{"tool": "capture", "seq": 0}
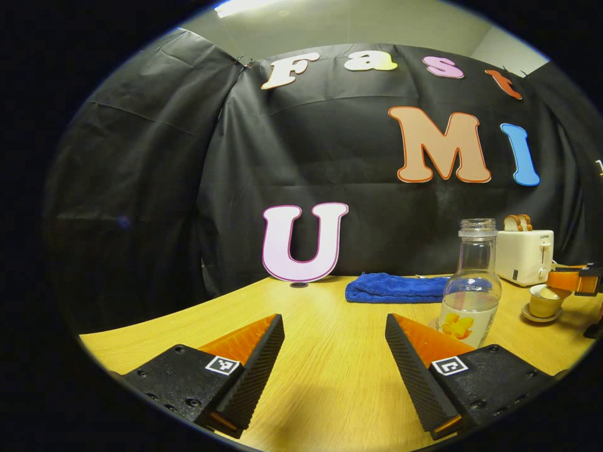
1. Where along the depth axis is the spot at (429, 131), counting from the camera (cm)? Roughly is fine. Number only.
53
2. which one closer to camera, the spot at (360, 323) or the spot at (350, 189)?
spot at (360, 323)
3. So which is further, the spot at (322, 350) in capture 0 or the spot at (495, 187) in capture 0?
spot at (495, 187) in capture 0
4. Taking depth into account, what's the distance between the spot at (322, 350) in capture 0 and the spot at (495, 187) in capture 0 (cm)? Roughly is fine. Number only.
83
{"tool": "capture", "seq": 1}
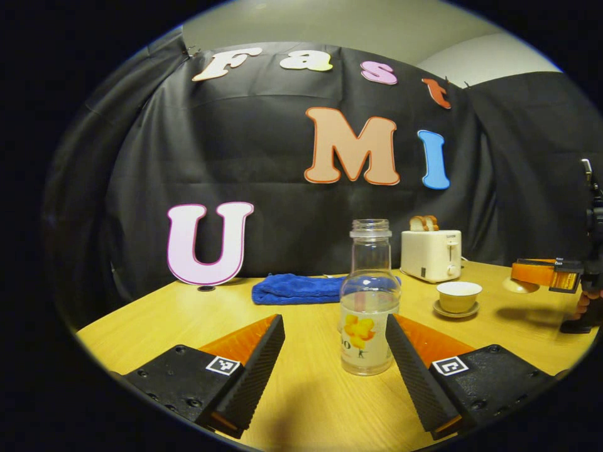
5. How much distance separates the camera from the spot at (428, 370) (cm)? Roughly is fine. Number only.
5
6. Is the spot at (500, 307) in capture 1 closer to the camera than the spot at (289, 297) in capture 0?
Yes
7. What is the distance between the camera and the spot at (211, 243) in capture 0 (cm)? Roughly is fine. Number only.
75
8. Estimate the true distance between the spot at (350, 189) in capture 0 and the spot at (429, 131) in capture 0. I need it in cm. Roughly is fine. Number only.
39
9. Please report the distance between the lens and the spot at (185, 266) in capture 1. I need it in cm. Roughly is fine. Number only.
58
